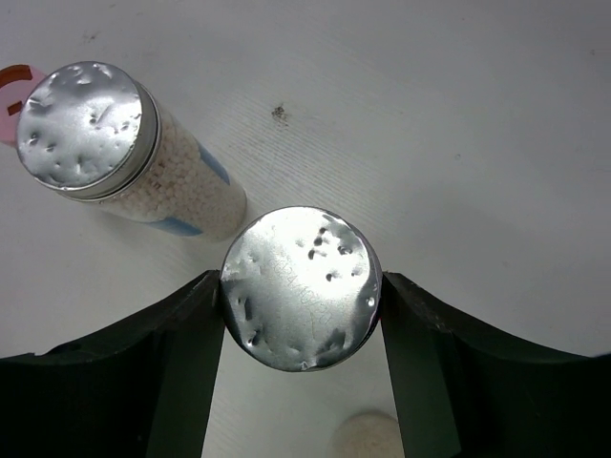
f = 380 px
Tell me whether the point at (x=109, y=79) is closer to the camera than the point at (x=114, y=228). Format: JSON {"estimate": true}
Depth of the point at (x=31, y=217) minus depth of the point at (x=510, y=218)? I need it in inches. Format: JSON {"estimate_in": 1.7}
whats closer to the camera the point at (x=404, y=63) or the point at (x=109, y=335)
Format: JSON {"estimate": "point at (x=109, y=335)"}
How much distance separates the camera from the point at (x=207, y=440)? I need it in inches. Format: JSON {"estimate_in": 10.4}
